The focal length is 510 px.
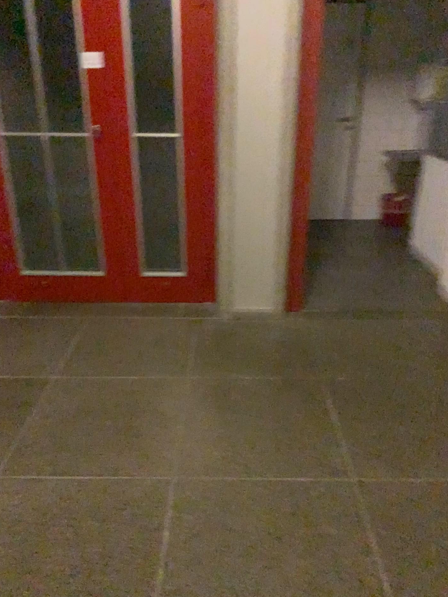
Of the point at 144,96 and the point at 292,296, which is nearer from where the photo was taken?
the point at 144,96

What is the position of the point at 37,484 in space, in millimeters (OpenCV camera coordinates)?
(-682, 681, 1856)

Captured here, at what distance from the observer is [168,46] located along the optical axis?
279cm

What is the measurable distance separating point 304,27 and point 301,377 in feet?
5.92

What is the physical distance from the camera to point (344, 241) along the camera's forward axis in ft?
15.1

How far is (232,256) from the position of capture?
301cm

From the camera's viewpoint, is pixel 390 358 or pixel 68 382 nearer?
pixel 68 382

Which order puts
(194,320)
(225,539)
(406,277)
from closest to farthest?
(225,539), (194,320), (406,277)

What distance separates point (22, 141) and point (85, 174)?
15.9 inches

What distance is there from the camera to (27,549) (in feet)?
5.30

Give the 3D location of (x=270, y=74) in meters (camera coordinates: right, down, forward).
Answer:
(0.24, -1.16, 2.62)

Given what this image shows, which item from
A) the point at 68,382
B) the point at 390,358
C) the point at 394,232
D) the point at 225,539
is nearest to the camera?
the point at 225,539

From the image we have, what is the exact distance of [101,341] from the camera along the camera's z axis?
9.35 ft

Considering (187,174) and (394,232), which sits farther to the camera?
(394,232)

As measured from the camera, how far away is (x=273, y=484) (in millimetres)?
1859

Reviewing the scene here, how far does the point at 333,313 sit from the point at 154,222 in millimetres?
1268

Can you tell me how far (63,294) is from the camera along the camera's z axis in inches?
132

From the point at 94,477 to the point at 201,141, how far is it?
1939 mm

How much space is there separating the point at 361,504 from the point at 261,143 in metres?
1.87

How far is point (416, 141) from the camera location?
168 inches

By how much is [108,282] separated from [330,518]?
2138mm

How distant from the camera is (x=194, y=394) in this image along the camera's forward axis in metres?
2.40

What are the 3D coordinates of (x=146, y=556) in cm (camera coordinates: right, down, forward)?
(-24, 80, 159)
